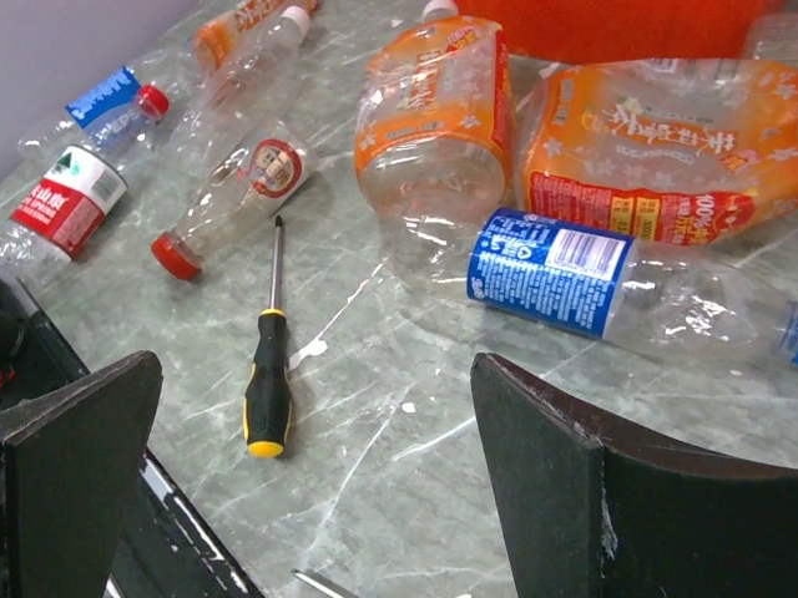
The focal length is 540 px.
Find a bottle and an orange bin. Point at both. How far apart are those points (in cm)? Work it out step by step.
Bottle: pixel (640, 293), depth ≈ 26.3 cm
Orange bin: pixel (577, 31), depth ≈ 39.9 cm
Difference across the image ≈ 19.8 cm
Depth difference = 39.9 - 26.3 = 13.6 cm
Straight-line distance = √(difference across the image² + depth difference²) = √(19.8² + 13.6²) = 24.0 cm
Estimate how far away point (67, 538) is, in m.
0.10
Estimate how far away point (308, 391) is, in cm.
35.7
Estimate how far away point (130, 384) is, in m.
0.13
